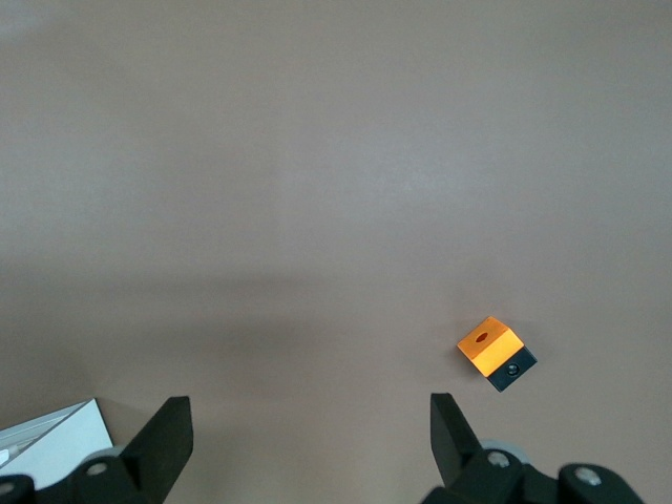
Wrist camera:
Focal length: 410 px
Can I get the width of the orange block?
7.1 cm
